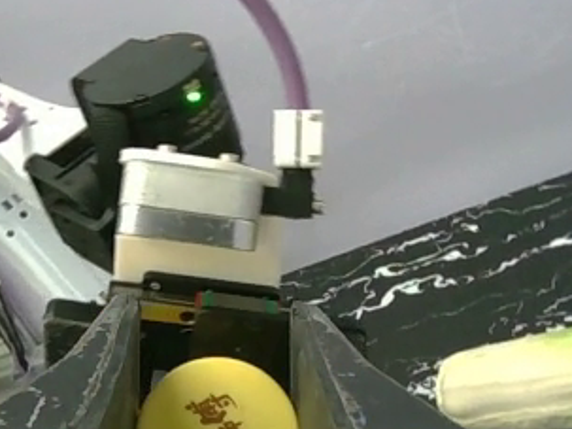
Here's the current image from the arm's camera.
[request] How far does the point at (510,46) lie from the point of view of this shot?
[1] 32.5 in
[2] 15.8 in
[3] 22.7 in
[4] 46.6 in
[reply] 1
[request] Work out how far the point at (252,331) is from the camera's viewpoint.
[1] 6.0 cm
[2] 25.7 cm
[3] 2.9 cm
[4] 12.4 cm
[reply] 2
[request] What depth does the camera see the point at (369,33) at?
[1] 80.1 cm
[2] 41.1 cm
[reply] 1
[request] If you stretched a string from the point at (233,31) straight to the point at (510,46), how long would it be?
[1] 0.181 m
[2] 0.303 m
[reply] 2
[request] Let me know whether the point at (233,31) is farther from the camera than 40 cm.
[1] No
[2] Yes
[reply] 2
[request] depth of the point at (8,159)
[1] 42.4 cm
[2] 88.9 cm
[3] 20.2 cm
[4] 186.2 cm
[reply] 1
